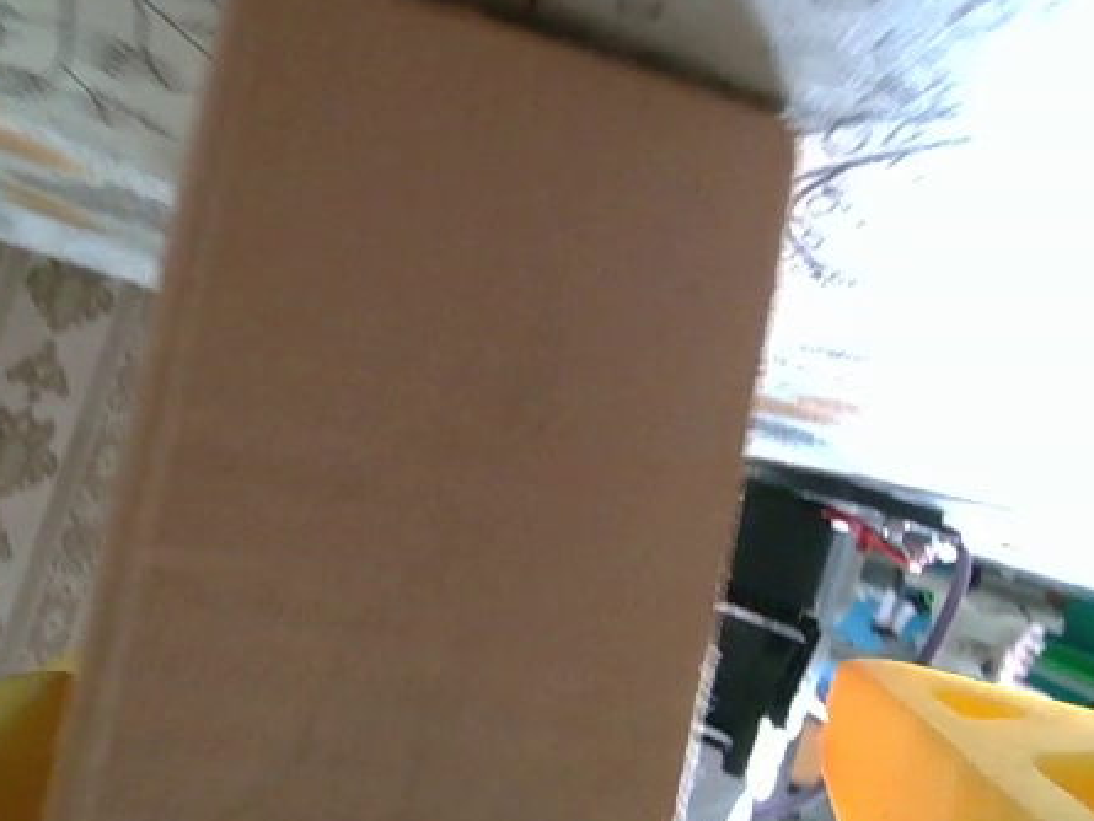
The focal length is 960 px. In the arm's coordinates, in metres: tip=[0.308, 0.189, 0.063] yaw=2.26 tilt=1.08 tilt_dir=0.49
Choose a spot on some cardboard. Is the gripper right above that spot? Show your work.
Cardboard: pixel (416, 556)
Spot straight below the gripper: (641, 183)
Offset right in the image ≈ -0.009 m
Offset up in the image ≈ 0.030 m (as if seen from straight overhead; perspective puts the point's pixel below the landing spot)
Image right, in the arm's axes = (cos(yaw), sin(yaw)) = (cos(2.26), sin(2.26)) = (-0.636, 0.772)
Image up, in the arm's axes = (-sin(yaw), cos(yaw)) = (-0.772, -0.636)
Move = offset right × image right + offset up × image up = -0.009 × (-0.636, 0.772) + 0.030 × (-0.772, -0.636) = (-0.017, -0.026) m
New position = tip + move = (0.308, 0.189) + (-0.017, -0.026) = (0.291, 0.163) m
Length of the move = √((-0.017)² + (-0.026)²) = 0.031 m
Lined up (within 0.02 m)? 0.031 ≥ 0.02, so no
